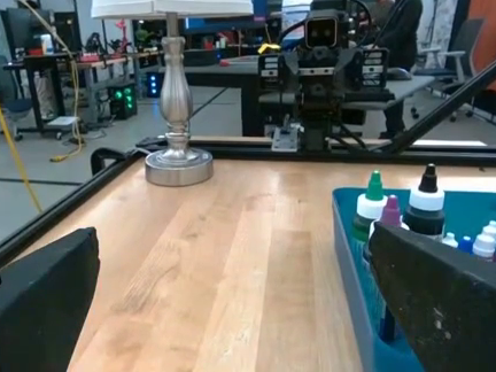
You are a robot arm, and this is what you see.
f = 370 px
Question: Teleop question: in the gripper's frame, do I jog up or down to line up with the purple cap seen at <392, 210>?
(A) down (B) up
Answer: (A)

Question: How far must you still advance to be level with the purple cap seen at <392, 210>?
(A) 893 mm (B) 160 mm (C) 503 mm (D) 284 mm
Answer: (B)

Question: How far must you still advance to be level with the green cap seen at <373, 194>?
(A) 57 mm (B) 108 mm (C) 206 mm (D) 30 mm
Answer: (C)

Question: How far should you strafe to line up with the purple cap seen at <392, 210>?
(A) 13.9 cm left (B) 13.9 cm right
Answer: (B)

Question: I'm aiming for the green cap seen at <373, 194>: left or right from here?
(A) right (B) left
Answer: (A)

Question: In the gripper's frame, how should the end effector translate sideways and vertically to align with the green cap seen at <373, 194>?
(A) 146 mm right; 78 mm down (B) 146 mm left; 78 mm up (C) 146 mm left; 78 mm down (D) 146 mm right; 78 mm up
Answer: (A)

